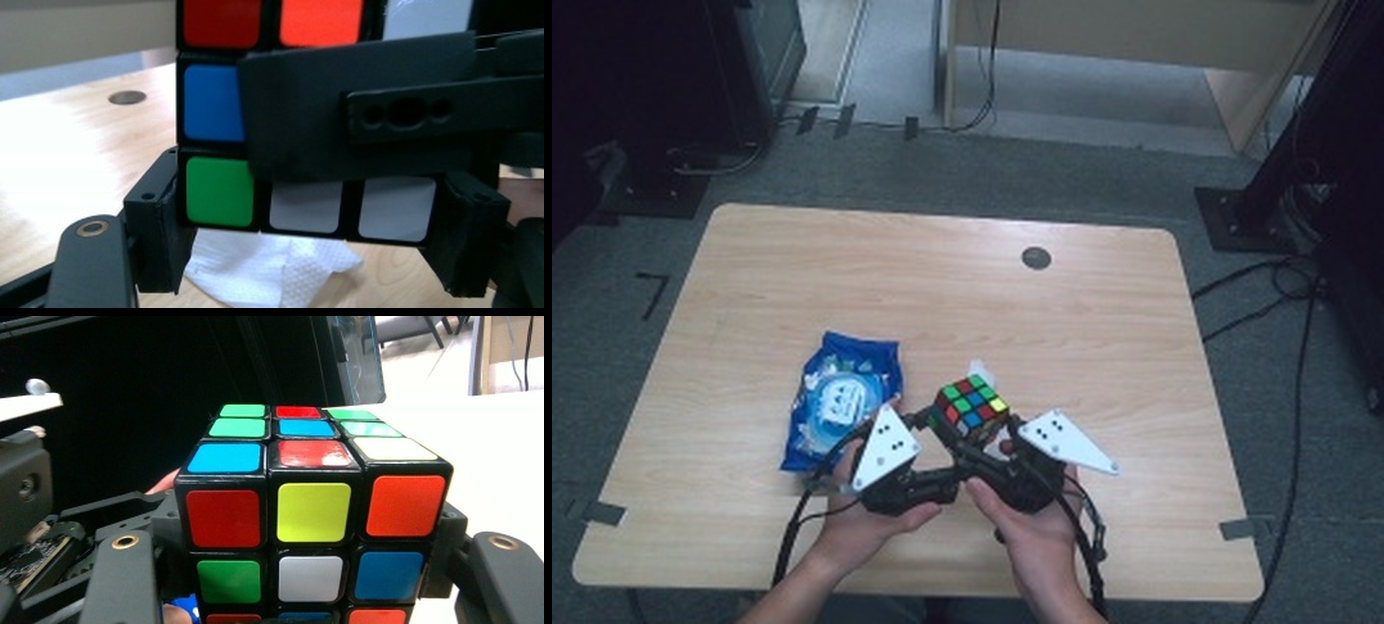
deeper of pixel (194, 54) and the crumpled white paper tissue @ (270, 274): crumpled white paper tissue @ (270, 274)
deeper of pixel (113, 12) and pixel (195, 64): pixel (113, 12)
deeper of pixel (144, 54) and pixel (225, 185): pixel (144, 54)
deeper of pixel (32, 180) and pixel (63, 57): pixel (63, 57)
